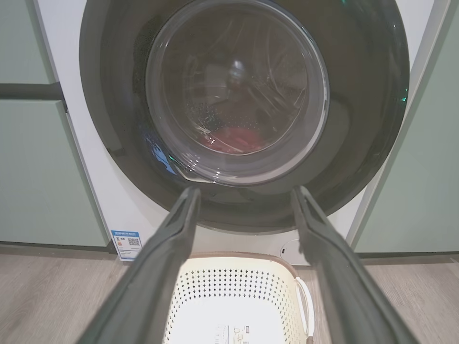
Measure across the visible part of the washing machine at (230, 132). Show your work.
Physical size ≈ 56.3 cm
Opposite edges: (73, 132), (398, 132)
Size in pixels = 398 − 73 = 325 px
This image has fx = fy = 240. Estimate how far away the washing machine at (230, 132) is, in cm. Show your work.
Depth = focal length × physical size ÷ size in pixels = 240 × 56.3 ÷ 325 = 41.6 cm
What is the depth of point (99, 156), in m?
0.468
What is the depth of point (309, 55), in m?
0.365
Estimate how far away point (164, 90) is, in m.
0.422
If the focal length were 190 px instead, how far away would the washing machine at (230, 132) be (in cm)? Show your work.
Depth = focal length × physical size ÷ size in pixels = 190 × 56.3 ÷ 325 = 32.9 cm
